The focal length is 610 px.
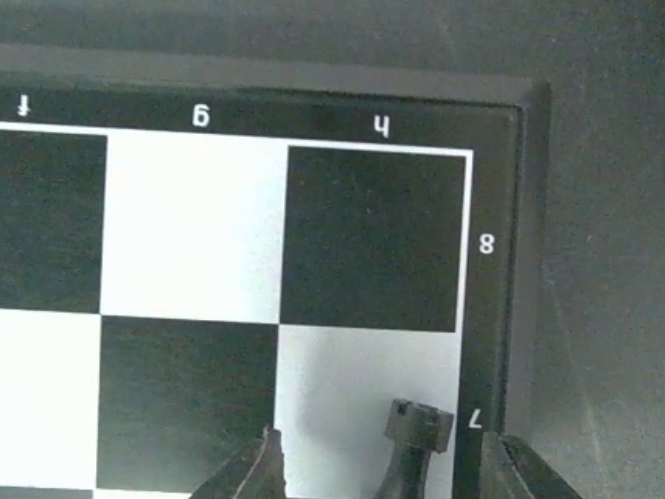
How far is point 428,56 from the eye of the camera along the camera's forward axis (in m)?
0.122

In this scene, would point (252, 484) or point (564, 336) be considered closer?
point (252, 484)

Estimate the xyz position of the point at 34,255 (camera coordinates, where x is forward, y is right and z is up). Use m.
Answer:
(0.109, -0.052, -0.001)

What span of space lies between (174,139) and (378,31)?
0.152 ft

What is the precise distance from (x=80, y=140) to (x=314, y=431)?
0.066 meters

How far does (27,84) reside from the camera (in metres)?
0.109

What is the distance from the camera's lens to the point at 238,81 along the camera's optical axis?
0.353 ft

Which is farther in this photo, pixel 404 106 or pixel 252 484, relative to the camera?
pixel 404 106

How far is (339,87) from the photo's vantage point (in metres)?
0.107

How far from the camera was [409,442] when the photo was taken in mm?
101

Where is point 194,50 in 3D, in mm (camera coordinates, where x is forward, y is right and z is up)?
(123, -27, 40)

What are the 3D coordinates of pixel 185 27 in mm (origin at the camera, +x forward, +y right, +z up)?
(123, -29, 44)

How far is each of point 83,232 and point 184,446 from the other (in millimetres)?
42

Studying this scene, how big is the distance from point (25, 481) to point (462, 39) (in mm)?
117

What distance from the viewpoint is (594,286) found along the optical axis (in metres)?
0.122

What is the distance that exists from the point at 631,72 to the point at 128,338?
111 millimetres

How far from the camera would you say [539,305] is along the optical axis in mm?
122

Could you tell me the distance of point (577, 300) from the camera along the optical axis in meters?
0.122

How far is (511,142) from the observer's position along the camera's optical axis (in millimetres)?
107

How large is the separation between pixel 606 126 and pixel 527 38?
0.024 metres
